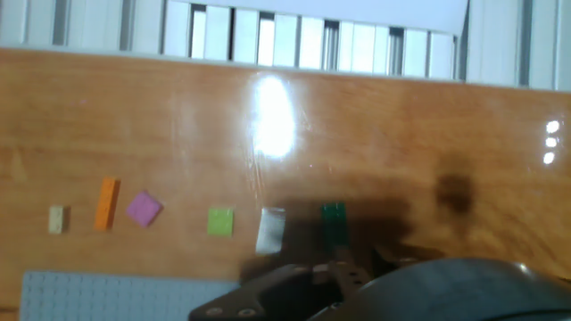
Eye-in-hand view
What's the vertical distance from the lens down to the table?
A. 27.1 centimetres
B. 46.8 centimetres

A

